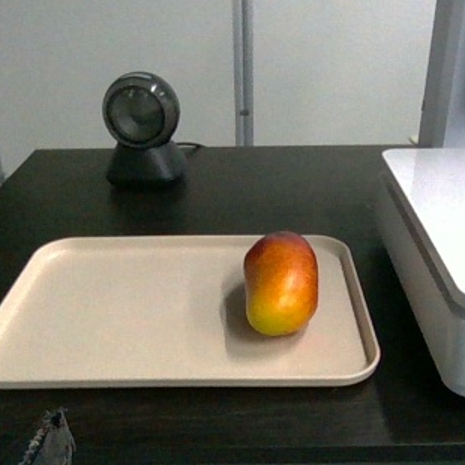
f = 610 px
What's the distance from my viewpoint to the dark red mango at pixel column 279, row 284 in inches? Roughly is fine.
18
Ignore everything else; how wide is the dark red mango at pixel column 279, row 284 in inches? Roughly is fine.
2
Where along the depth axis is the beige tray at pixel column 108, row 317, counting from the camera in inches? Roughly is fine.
20
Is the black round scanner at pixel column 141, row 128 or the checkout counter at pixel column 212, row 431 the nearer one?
checkout counter
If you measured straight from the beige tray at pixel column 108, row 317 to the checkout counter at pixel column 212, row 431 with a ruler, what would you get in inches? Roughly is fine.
6
